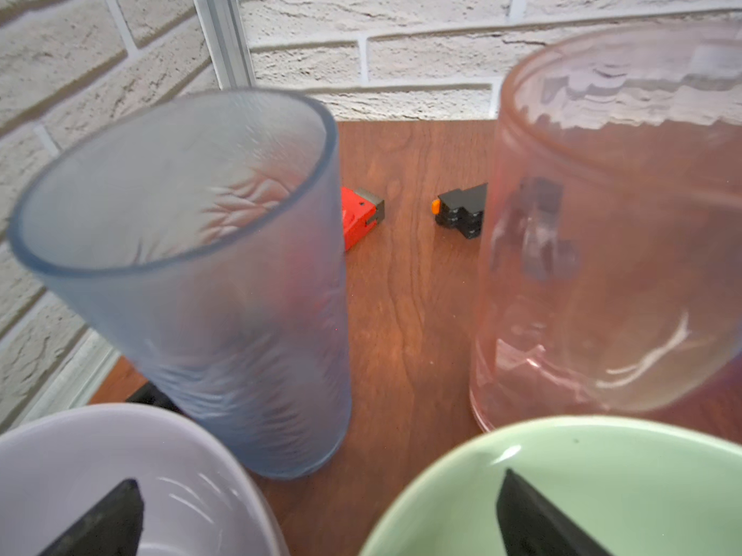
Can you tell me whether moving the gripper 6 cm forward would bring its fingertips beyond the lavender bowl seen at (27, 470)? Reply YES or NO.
YES.
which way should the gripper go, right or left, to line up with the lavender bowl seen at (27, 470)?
Left.
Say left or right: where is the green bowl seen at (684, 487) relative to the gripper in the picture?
Right.
